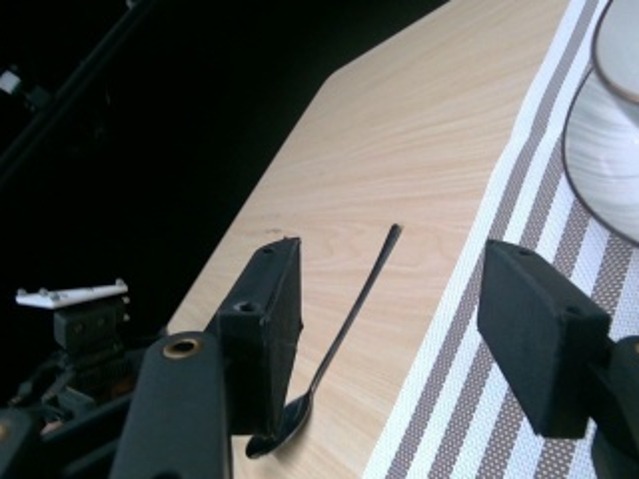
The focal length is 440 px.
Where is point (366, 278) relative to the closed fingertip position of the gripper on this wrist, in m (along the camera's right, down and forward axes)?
(0.018, 0.022, 0.205)

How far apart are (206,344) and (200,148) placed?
4.142 ft

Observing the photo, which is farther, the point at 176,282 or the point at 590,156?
the point at 176,282

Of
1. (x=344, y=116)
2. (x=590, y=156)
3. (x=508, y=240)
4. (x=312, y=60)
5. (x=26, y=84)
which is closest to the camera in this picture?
(x=590, y=156)

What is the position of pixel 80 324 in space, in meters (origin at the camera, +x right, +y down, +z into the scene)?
(-0.207, 0.074, 0.390)

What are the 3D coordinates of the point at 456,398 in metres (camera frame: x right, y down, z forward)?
(0.065, 0.075, 0.201)

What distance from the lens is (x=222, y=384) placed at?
62 mm

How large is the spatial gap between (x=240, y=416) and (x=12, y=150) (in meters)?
1.185

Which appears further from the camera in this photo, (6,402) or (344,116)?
(6,402)

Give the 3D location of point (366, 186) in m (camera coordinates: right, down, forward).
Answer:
(0.044, -0.049, 0.403)

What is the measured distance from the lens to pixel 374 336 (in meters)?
0.273

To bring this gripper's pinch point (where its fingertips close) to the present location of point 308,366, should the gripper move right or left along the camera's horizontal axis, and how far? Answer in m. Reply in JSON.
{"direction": "left", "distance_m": 0.024}

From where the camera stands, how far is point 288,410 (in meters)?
0.286

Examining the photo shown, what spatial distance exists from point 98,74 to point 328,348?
3.529ft

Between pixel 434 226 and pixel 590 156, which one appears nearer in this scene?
pixel 590 156

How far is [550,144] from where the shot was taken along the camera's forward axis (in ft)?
0.800

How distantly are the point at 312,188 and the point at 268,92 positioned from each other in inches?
37.11

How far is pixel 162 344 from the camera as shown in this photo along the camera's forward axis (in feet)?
0.235

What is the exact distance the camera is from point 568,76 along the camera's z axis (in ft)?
0.871

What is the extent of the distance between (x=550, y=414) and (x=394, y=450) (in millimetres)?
160

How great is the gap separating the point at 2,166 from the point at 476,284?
1.133 meters

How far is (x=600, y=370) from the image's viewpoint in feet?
0.211

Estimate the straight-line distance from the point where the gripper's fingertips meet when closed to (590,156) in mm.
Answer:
137

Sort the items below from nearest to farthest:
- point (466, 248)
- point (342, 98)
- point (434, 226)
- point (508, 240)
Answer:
point (508, 240)
point (466, 248)
point (434, 226)
point (342, 98)

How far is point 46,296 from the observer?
15.68 inches

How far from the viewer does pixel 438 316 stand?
240mm

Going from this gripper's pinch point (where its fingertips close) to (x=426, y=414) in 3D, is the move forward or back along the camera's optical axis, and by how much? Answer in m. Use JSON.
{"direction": "forward", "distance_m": 0.097}
